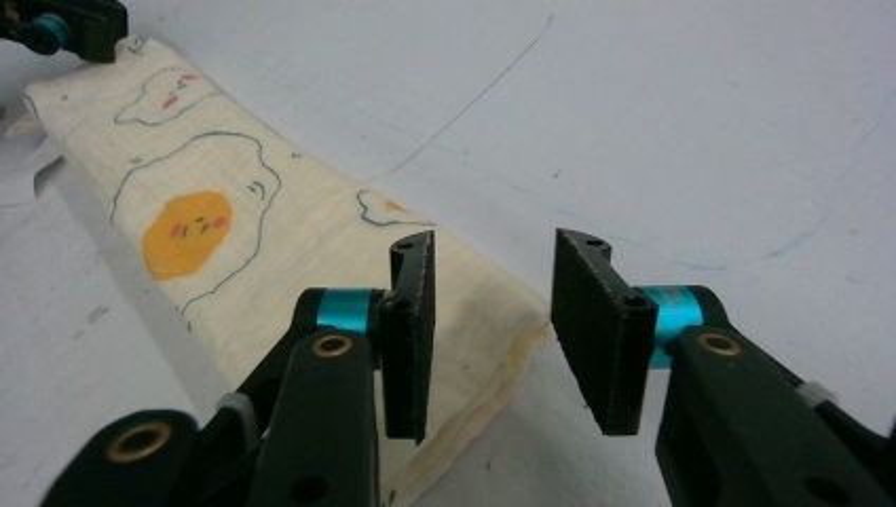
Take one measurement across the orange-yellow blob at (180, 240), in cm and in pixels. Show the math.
Physical span ≈ 3.5 cm
Opposite edges: (153, 276), (217, 192)
Apparent span = √((217 - 153)² + (276 - 192)²) = 106 px
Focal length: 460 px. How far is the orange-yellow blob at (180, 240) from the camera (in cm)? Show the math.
Distance = focal length · physical span / apparent span = 460 · 3.5 / 106 = 15.2 cm
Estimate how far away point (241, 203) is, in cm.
15.7
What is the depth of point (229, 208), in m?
0.16
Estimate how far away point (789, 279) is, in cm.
12.5
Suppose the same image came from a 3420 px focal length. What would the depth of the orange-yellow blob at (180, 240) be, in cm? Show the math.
Distance = focal length · physical span / apparent span = 3420 · 3.5 / 106 = 112.9 cm
